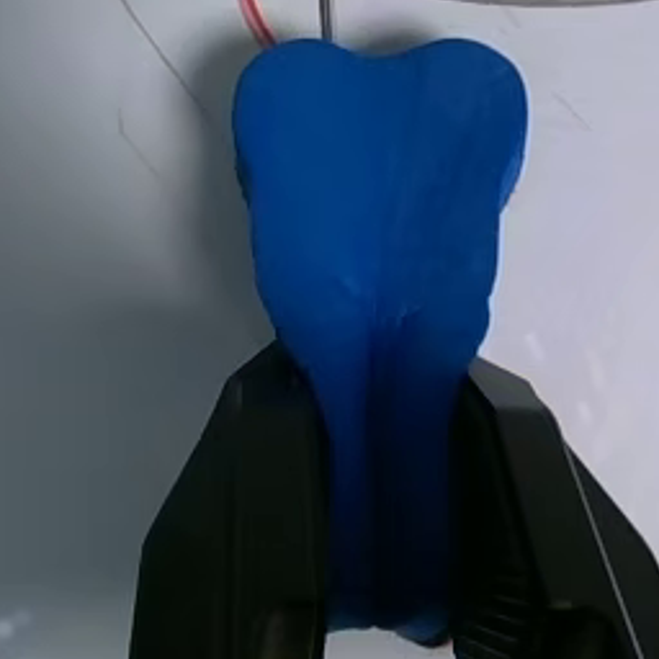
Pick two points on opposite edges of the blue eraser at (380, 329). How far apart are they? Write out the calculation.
Physical size ≈ 7.2 cm
Edge pixels: (380, 55), (380, 624)
Apparent size = 624 - 55 = 569 px
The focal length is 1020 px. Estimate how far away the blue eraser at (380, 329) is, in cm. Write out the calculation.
Depth = focal length × physical size / apparent size = 1020 × 7.2 / 569 = 12.9 cm
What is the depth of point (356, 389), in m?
0.12
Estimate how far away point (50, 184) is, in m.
0.16
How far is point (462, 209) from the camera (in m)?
0.13
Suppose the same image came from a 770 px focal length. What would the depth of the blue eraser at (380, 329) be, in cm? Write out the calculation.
Depth = focal length × physical size / apparent size = 770 × 7.2 / 569 = 9.7 cm
